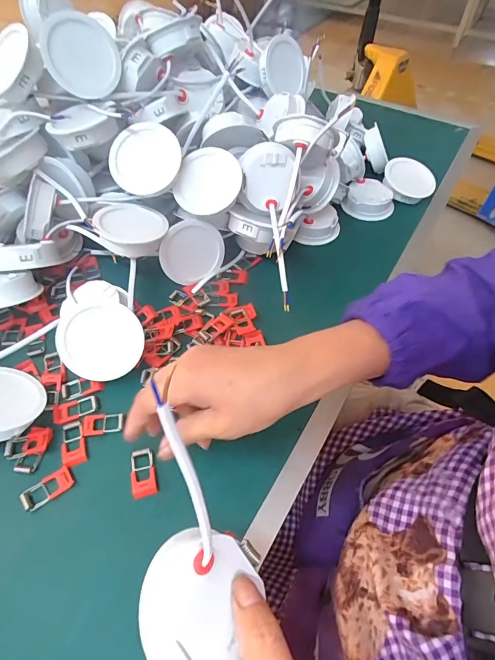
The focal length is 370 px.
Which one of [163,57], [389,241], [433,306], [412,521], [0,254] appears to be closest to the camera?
[433,306]

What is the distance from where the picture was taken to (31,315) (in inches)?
15.58

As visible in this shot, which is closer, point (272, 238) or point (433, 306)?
point (433, 306)

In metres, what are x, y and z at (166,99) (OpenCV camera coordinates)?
(-0.089, -0.253, 0.410)

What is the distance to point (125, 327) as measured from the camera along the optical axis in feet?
1.109

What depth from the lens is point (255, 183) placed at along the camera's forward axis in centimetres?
38.9

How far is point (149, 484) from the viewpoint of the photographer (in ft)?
0.966

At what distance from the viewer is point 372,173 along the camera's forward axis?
0.553 metres

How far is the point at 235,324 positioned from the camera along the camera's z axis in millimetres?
379

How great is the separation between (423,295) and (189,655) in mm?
254

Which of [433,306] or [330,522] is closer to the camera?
[433,306]

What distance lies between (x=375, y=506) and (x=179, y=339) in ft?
0.768

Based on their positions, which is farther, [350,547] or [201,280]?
[201,280]

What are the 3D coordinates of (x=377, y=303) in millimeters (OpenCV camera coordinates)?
(95, -20, 273)

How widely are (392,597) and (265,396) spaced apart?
17.6 cm

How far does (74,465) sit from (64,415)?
48mm

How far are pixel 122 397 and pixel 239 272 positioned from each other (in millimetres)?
192

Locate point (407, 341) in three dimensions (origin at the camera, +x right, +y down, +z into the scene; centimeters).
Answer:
(11.2, 0.8, 26.1)

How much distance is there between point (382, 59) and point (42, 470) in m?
2.287

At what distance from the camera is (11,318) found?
0.389m

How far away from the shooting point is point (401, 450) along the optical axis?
15.86 inches

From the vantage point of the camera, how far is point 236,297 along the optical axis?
41.8 cm

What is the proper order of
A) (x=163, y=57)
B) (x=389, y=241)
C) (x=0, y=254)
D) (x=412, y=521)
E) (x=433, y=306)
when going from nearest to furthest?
(x=433, y=306) → (x=412, y=521) → (x=0, y=254) → (x=163, y=57) → (x=389, y=241)
